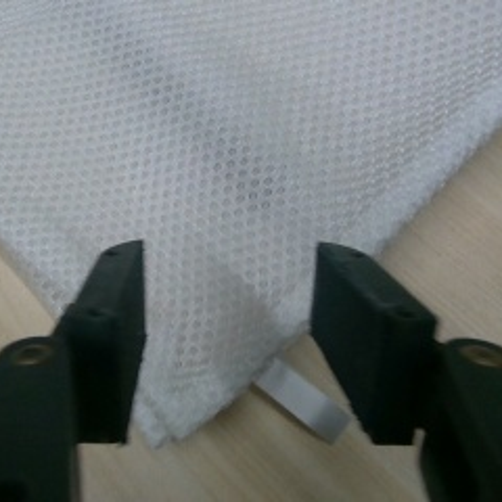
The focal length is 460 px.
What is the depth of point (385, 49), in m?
0.15
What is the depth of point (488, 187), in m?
0.14
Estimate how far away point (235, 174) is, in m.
0.15
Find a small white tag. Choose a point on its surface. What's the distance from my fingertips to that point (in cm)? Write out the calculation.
Where the fingertips would meet: pixel (227, 277), depth ≈ 11.2 cm
Small white tag: pixel (304, 402), depth ≈ 13.8 cm
Ahead = object depth − fingertip depth = 13.8 − 11.2 = 2.6 cm
Right of the fingertips ≈ 2.5 cm
Down from the fingertips ≈ 4.0 cm
Straight-line distance = √(ahead² + right² + down²) = √(2.6² + 2.5² + 4.0²) = 5.4 cm
